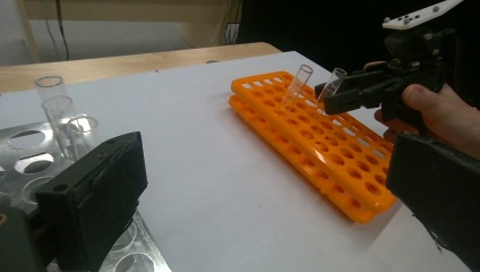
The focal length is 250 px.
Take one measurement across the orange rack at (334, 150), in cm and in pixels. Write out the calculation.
True span ~ 24.2 cm
Opposite edges: (252, 76), (395, 202)
Span in pixels = sqrt((395 - 252)**2 + (202 - 76)**2) = 191 px
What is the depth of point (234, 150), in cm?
31.4
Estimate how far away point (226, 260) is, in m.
0.209
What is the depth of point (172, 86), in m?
0.387
